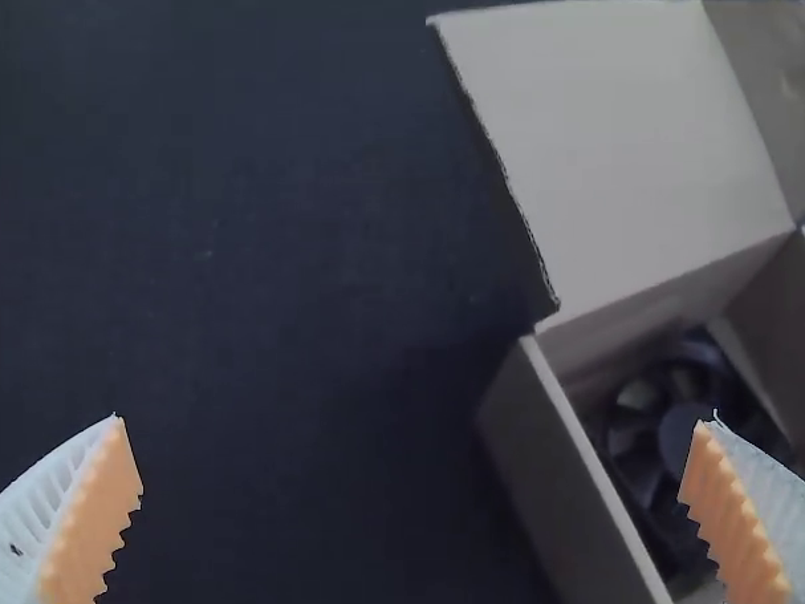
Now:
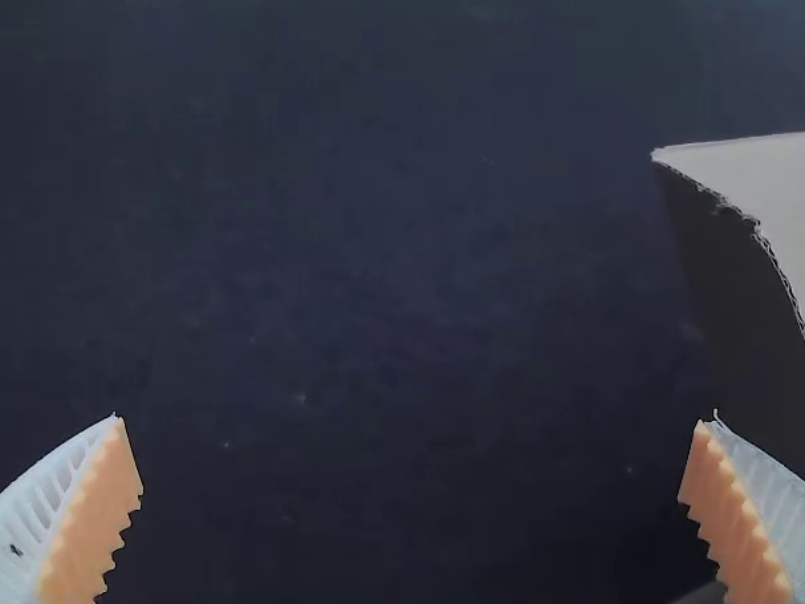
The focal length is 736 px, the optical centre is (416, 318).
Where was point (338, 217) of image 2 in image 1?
[237, 128]
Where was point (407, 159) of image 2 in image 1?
[291, 83]
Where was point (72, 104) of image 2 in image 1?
[30, 68]
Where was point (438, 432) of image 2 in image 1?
[314, 273]
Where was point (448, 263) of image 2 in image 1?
[322, 154]
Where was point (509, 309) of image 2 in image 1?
[371, 183]
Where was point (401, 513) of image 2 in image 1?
[286, 334]
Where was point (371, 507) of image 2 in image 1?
[264, 331]
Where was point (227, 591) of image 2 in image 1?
[154, 404]
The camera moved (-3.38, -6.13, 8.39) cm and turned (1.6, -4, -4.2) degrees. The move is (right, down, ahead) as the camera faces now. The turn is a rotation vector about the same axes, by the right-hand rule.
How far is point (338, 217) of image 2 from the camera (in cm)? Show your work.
Same point in image 1: (237, 128)
Lens distortion: too large to triangulate
Depth ≈ 34.1 cm
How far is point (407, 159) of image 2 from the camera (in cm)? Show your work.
Same point in image 1: (291, 83)
Lens distortion: too large to triangulate
Depth ≈ 36.4 cm
